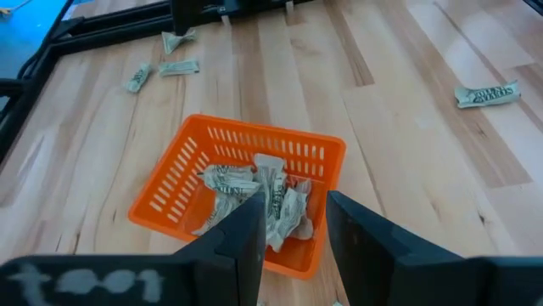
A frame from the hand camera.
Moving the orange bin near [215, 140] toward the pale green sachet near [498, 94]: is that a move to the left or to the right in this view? Right
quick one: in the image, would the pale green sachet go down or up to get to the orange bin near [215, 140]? Down
